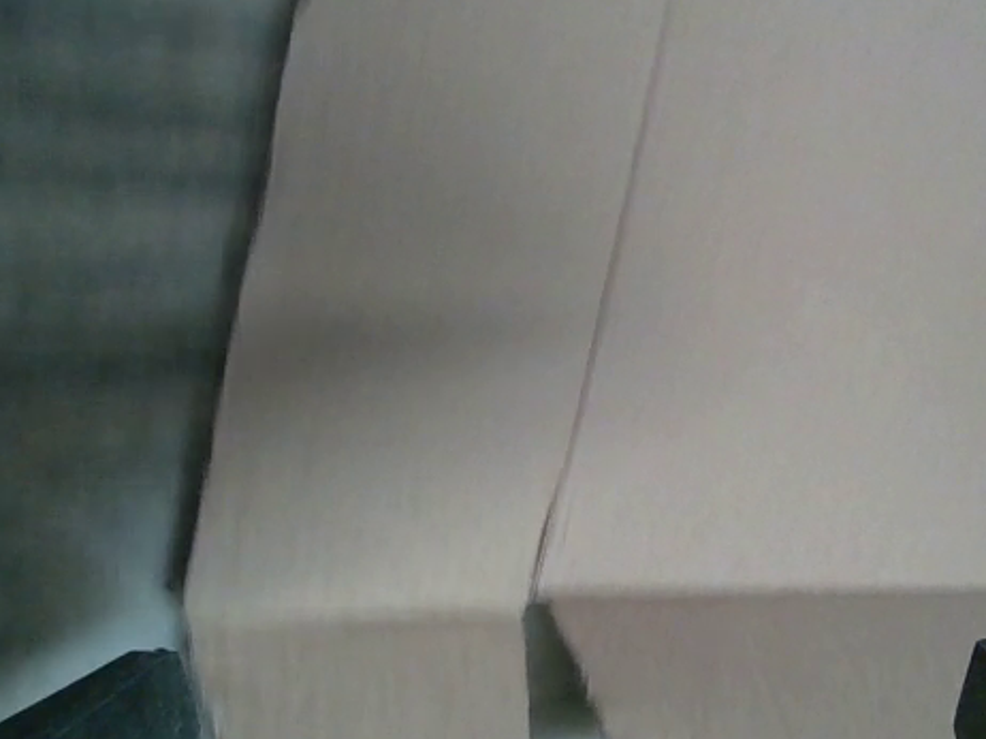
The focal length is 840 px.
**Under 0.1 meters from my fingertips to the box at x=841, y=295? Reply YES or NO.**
NO

